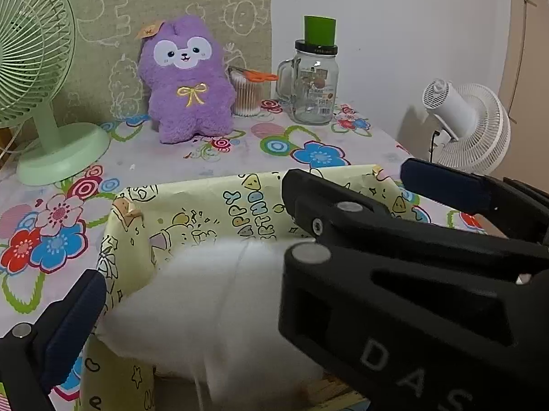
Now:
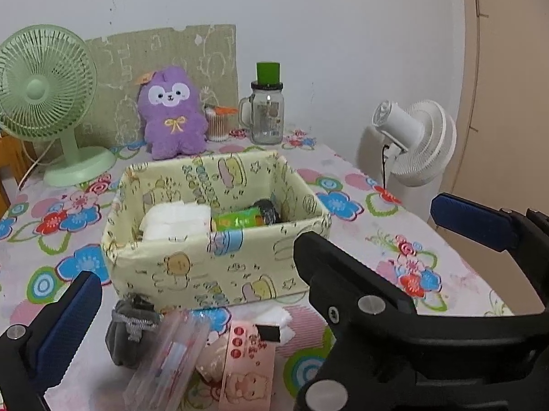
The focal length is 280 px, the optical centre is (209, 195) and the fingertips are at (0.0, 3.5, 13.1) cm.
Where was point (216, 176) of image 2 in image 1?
[281, 207]
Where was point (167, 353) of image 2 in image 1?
out of view
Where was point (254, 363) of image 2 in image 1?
out of view
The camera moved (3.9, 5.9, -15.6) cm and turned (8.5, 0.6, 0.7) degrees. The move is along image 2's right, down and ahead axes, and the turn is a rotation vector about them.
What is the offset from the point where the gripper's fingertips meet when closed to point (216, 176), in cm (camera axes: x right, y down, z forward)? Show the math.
Same point in image 1: (281, 207)
Lens distortion: small
Corrected for the turn = (281, 207) rotated by (-8.5, -0.6, -0.7) degrees = (279, 248)
Shift in y = 248 − 176 = 72 px
Pixels from centre = 248 − 195 = 53 px
Depth = (focal length × move down − pixels from centre × move ahead) / shift = (280 × 5.9 − 53 × (-15.6)) / 72 = (1652 − (-826.8)) / 72 = 2478.8 / 72 = 34.4 cm
Right of the camera = (x − centre x) × depth / focal length = (216 − 209) × 34.4 / 280 = 0.9 cm
Down from the camera = (y − centre y) × depth / focal length = (176 − 195) × 34.4 / 280 = -2.3 cm
Offset = (right, down, depth) − fingertips = (0.9, -2.3, 34.4) − (0.0, 3.5, 13.1) = (0.9, -5.8, 21.3) cm
Between the fingers? no
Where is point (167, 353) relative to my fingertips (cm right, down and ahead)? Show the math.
Same point in image 1: out of view, so can't triangulate
Estimated depth ≈ 19.7 cm
Right of the camera ≈ -3.4 cm
Down from the camera ≈ 12.6 cm
Offset = (right, down, depth) − fingertips = (-3.4, 12.6, 19.7) − (0.0, 3.5, 13.1) = (-3.4, 9.1, 6.6) cm
Between the fingers? no
